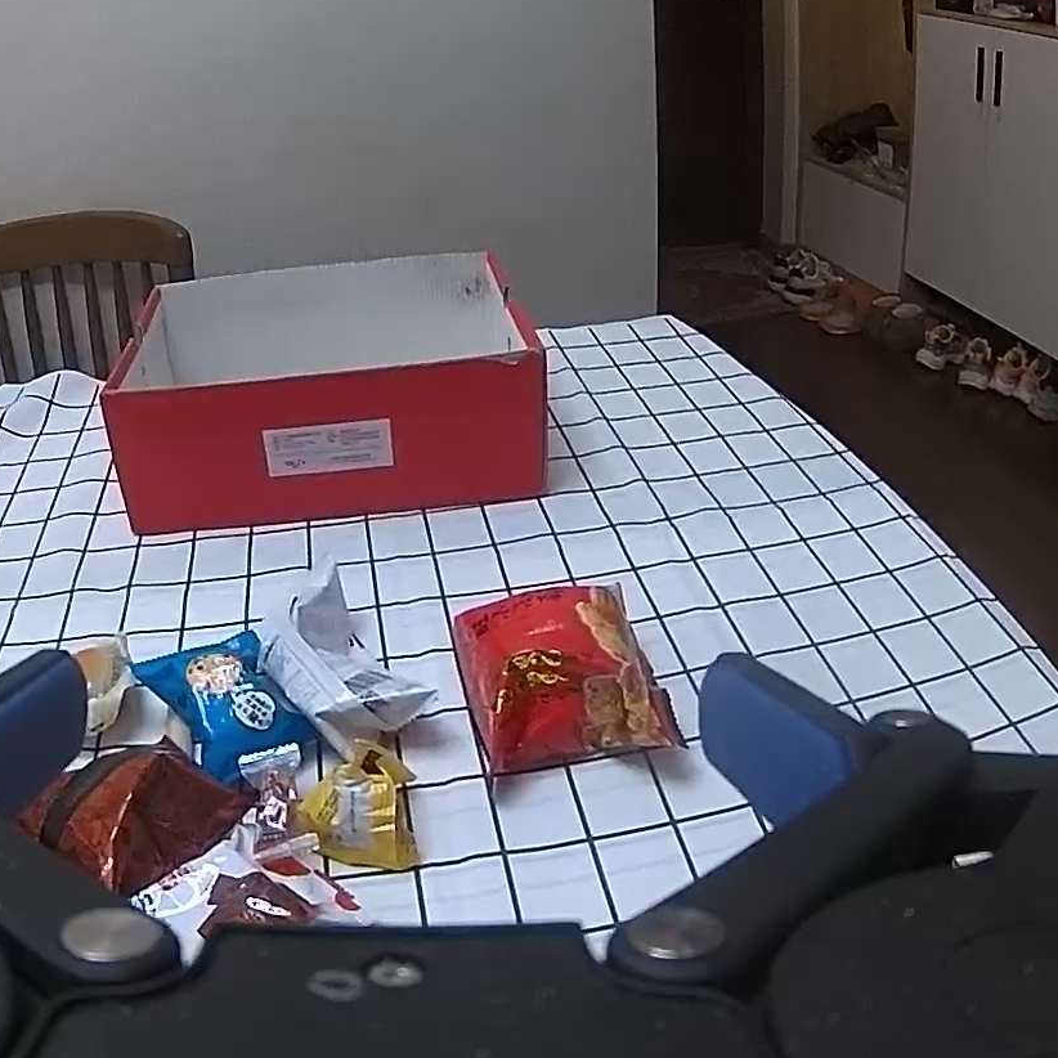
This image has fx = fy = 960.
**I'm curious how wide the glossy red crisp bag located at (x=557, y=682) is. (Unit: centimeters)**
8.4

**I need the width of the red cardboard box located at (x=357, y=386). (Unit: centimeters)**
27.6

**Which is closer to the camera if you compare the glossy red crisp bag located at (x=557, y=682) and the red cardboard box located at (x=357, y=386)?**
glossy red crisp bag

